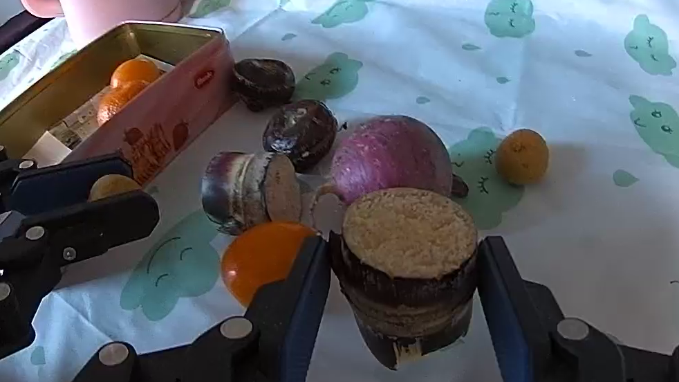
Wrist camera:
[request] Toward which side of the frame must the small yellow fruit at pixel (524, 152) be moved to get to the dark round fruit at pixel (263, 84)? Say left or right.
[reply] left
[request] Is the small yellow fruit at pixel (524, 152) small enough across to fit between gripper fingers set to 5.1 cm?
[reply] yes
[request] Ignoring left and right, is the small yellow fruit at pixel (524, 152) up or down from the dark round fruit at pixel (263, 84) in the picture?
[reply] down
